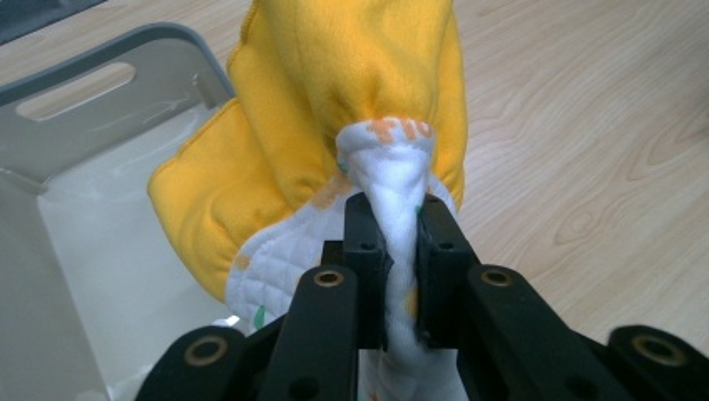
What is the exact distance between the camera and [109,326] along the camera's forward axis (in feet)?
0.893

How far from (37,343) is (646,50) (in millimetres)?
582

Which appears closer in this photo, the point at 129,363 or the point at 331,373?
the point at 331,373

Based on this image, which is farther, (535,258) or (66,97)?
(66,97)

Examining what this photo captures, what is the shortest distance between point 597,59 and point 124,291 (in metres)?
0.490

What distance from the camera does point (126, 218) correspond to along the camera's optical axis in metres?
0.301

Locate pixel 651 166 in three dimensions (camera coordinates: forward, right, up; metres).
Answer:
(0.330, 0.272, 0.032)

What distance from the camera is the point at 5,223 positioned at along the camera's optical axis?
26.1 cm

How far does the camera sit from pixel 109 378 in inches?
10.26

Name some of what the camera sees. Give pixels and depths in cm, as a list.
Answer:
- bin (101, 167): 31.5 cm

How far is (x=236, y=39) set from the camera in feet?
1.223

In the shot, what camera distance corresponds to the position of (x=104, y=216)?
300mm

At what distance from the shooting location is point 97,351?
10.48 inches

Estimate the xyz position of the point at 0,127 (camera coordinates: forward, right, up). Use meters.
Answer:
(0.257, -0.252, 0.052)

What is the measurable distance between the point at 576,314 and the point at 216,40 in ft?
1.363

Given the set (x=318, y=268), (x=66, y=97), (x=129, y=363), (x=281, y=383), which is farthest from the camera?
(x=66, y=97)

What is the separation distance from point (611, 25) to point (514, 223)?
0.262 metres

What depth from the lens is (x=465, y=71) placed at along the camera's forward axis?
14.28 inches
